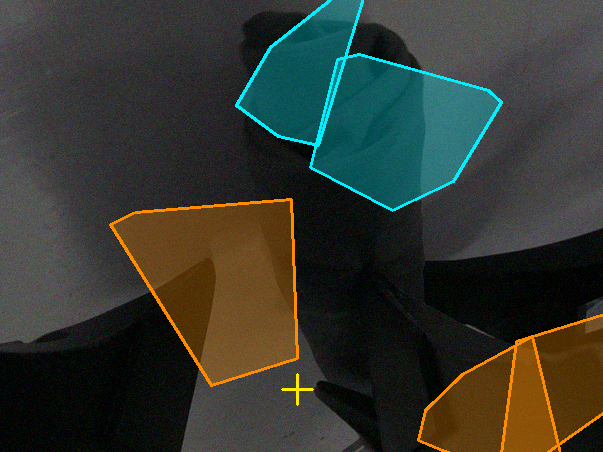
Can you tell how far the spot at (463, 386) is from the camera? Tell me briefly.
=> The depth at the spot at (463, 386) is 2.1 inches.
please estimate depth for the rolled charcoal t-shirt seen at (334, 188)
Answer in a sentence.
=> The rolled charcoal t-shirt seen at (334, 188) is at a depth of 4.4 inches.
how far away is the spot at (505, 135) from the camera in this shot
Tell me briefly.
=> The spot at (505, 135) is at a depth of 7.5 inches.
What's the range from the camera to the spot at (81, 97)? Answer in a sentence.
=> Seen from the camera, the spot at (81, 97) lies at a depth of 4.1 inches.
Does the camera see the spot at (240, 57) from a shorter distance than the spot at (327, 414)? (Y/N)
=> Y
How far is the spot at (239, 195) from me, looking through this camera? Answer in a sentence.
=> In camera coordinates, the spot at (239, 195) has a depth of 5.6 inches.
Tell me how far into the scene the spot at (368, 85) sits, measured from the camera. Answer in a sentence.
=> In this image, the depth of the spot at (368, 85) is roughly 4.1 inches.
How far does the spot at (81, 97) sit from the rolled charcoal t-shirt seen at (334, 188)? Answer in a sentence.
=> The straight-line distance between the rolled charcoal t-shirt seen at (334, 188) and the spot at (81, 97) is 3.1 inches.
